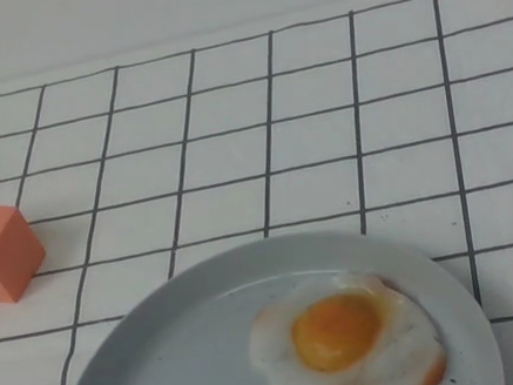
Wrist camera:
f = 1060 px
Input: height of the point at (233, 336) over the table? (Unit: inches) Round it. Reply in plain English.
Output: It's 0 inches up.
